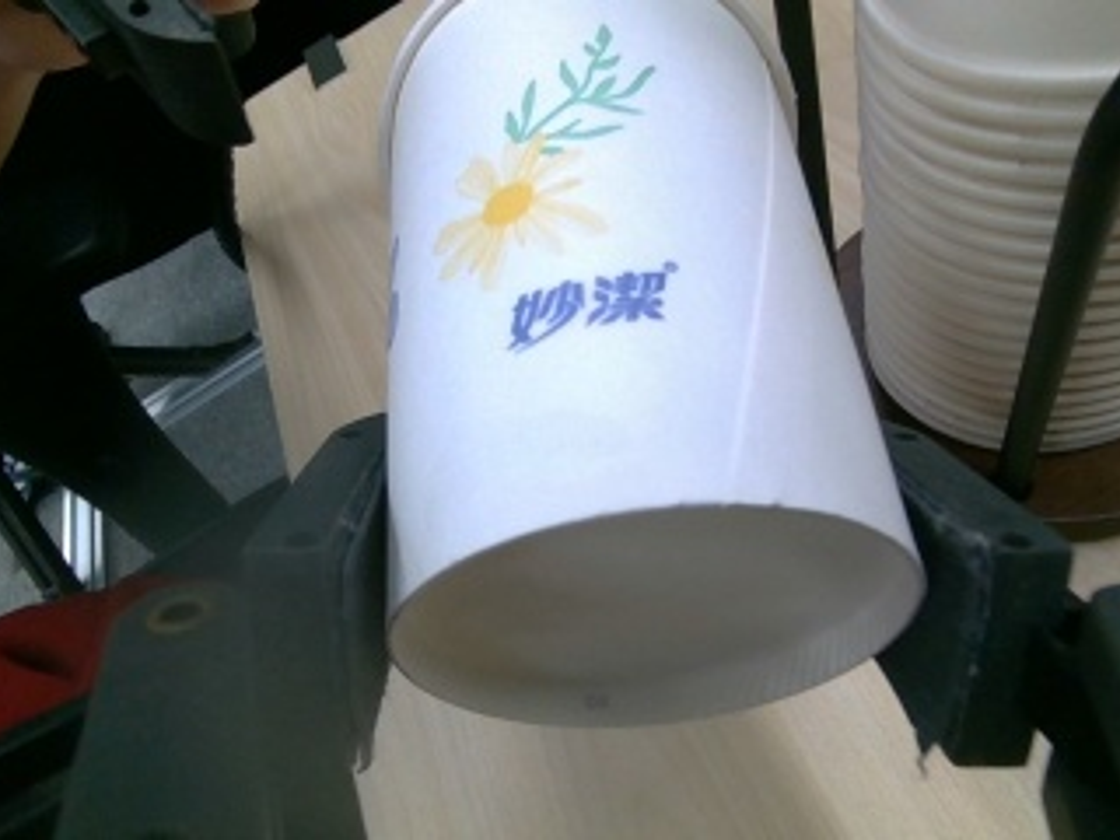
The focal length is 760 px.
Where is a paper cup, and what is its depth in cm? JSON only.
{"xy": [659, 568], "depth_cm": 6.1}
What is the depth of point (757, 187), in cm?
7.1
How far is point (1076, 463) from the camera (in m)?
0.17
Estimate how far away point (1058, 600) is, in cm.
6.6
